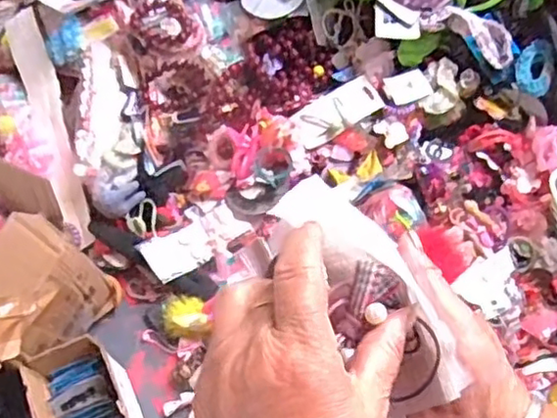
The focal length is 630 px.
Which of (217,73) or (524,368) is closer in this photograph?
(524,368)

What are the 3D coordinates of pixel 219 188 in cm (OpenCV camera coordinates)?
(-8.1, -2.6, 92.9)

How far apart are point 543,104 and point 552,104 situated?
13 millimetres

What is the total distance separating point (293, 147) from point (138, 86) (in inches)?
9.70

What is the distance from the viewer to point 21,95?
1.070 meters

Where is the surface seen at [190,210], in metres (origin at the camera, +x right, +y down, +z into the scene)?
(-0.125, 0.006, 0.949)

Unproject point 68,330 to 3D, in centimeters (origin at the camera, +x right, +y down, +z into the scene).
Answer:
(-26.1, 15.5, 81.4)

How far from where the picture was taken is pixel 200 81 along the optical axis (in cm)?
95.4

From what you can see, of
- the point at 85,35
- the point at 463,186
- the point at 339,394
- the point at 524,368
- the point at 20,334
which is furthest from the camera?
the point at 85,35

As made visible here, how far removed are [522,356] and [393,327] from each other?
575 mm

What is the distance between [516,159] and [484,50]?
0.549 feet

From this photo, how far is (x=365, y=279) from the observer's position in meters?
0.289

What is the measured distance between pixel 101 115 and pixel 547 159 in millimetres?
651

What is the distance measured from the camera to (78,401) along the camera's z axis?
2.486 ft

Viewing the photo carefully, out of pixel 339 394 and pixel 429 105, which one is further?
pixel 429 105

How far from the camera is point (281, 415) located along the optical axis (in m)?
0.238

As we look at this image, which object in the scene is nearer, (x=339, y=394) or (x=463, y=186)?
(x=339, y=394)

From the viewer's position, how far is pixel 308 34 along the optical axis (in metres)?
0.998

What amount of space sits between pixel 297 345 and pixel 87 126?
783 mm

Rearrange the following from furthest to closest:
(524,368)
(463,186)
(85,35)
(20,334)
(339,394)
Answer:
(85,35), (463,186), (524,368), (20,334), (339,394)

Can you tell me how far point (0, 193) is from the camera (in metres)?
0.755

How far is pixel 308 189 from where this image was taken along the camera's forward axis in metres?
0.352

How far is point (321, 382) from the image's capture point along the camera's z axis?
0.238m
